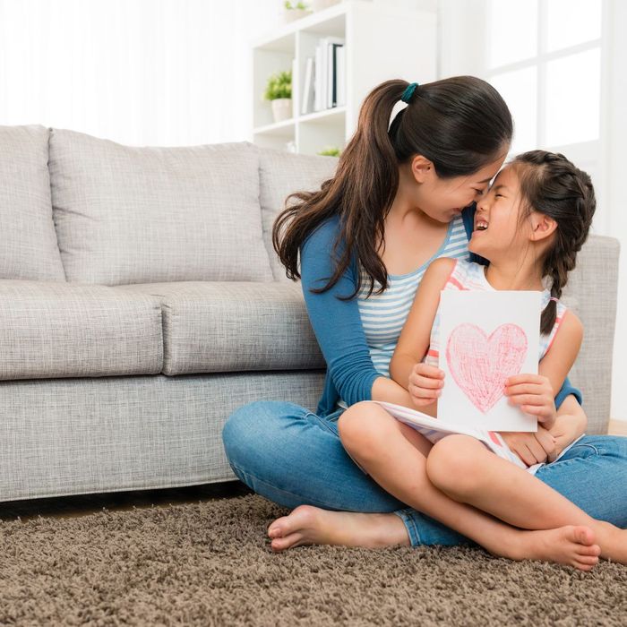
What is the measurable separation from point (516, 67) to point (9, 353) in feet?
8.19

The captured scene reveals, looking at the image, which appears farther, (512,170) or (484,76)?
(484,76)

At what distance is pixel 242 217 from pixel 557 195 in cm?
110

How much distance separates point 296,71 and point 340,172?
2.47 m

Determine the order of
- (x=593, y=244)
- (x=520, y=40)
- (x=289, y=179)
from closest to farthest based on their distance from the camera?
(x=593, y=244)
(x=289, y=179)
(x=520, y=40)

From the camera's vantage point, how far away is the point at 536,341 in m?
1.23

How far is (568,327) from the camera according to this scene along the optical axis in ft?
4.44

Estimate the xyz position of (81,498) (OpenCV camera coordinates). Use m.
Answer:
(-0.48, 0.38, 1.69)

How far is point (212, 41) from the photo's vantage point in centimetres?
429

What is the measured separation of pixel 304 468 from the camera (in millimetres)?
1237

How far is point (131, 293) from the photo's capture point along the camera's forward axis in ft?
5.29

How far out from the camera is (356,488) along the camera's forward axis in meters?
1.25

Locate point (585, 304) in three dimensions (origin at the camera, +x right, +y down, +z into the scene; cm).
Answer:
(66, -2, 200)

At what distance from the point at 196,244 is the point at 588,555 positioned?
134 cm

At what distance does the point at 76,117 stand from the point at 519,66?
2.09m

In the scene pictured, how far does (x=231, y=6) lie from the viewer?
14.2ft

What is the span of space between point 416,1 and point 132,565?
313cm

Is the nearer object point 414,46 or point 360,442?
point 360,442

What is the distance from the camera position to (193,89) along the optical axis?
4.25m

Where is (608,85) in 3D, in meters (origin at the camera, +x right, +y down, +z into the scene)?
(1.01, -0.78, 2.82)

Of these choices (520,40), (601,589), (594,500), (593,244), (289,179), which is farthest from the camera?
(520,40)

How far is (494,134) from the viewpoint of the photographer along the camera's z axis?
1.31m

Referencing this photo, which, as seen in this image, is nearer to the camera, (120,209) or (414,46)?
(120,209)
